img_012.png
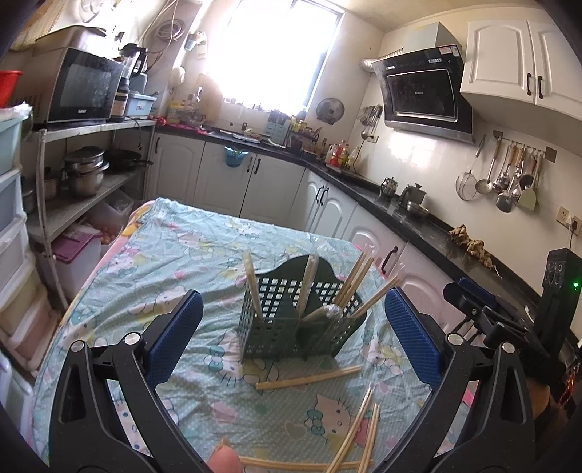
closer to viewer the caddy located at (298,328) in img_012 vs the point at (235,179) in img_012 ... caddy located at (298,328) in img_012
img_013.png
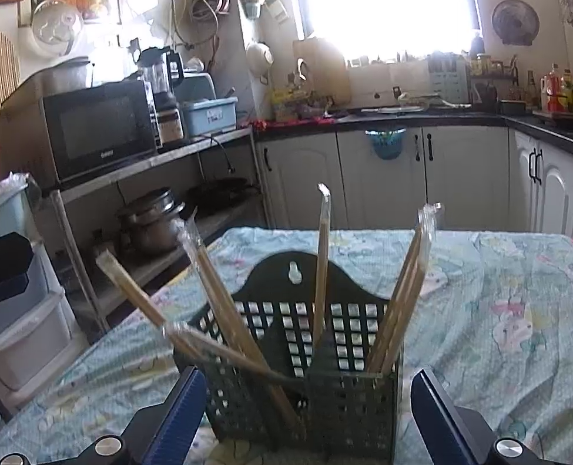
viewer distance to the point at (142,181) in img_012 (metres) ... 1.4
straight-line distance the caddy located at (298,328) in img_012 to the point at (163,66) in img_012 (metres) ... 2.1
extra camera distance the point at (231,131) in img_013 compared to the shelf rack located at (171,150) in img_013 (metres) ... 0.4
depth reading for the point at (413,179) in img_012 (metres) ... 1.4
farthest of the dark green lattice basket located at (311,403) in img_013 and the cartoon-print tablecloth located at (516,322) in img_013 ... cartoon-print tablecloth
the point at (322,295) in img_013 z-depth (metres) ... 0.3
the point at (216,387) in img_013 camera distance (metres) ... 0.3
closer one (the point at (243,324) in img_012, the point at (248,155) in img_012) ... point at (243,324) in img_012
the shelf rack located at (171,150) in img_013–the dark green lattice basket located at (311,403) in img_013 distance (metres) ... 1.2
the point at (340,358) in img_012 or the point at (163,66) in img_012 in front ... point at (340,358) in img_012
